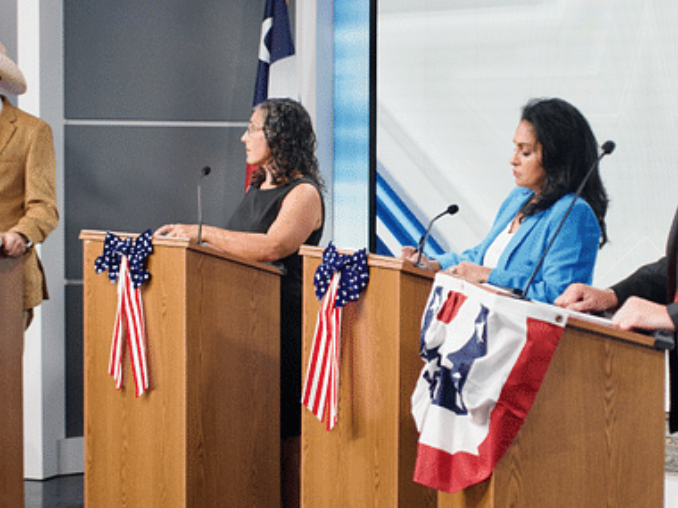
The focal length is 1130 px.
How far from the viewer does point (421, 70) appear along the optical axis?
207 inches

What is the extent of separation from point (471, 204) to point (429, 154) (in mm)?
332

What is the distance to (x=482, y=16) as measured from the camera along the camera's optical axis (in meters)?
5.04

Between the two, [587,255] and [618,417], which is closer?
[618,417]

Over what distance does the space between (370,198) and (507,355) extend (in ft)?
11.2

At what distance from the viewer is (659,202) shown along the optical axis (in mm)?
4534

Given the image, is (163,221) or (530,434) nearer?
(530,434)

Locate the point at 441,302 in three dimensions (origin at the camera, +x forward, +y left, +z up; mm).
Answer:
(2321, -211, -99)

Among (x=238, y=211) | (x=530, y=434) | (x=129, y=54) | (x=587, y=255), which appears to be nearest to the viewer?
(x=530, y=434)

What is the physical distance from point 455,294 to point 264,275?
4.24ft

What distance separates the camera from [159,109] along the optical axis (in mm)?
5380

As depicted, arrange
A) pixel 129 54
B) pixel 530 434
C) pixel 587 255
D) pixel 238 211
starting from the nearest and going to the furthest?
1. pixel 530 434
2. pixel 587 255
3. pixel 238 211
4. pixel 129 54

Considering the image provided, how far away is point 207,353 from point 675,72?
7.59ft

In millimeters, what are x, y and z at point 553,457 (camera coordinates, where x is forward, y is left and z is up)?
(2111, -406, -385)

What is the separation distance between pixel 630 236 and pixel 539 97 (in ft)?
2.42

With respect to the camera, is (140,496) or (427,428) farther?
(140,496)

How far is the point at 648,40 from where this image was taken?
4537 mm

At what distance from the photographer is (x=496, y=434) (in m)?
2.07

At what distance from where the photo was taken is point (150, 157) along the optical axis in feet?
17.6

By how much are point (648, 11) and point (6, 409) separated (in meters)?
2.93

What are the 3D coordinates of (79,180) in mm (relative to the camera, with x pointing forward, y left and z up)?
(5268, 1172, 332)

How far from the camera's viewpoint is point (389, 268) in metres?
2.88

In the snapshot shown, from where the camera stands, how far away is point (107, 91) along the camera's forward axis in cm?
532
